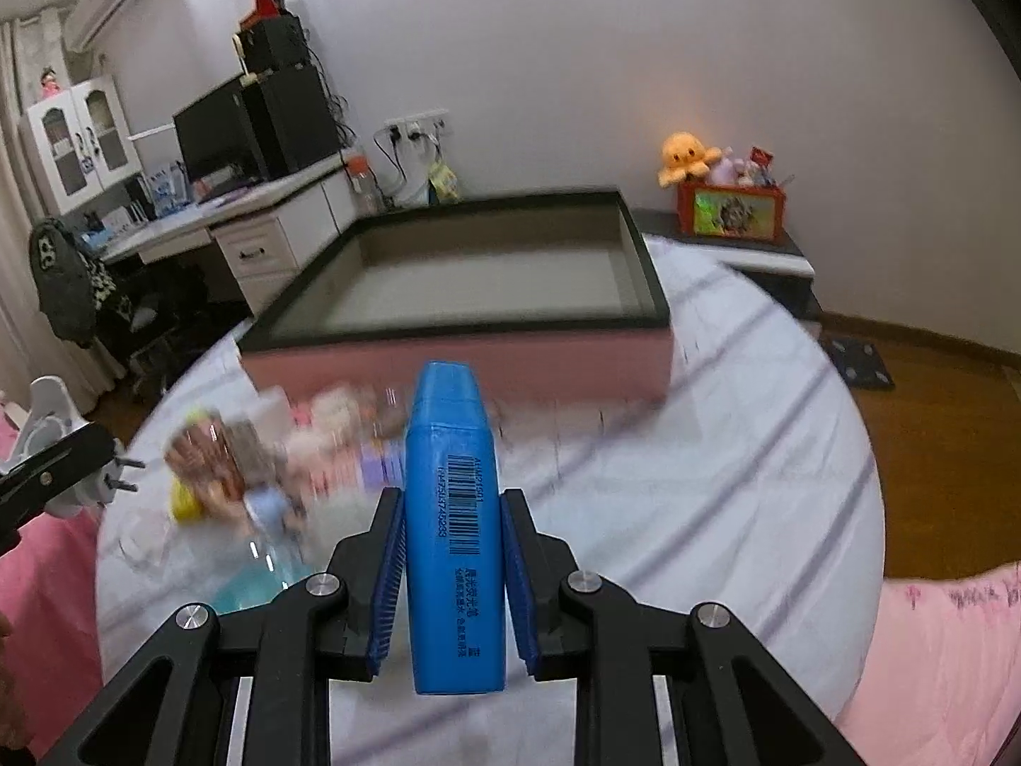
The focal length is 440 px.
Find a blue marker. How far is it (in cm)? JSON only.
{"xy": [456, 593], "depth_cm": 9.3}
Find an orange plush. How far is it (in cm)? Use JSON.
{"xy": [683, 155], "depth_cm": 94.9}
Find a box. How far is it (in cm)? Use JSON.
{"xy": [742, 213], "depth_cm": 94.4}
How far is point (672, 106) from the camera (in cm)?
98.7
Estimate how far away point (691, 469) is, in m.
0.19
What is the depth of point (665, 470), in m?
0.20
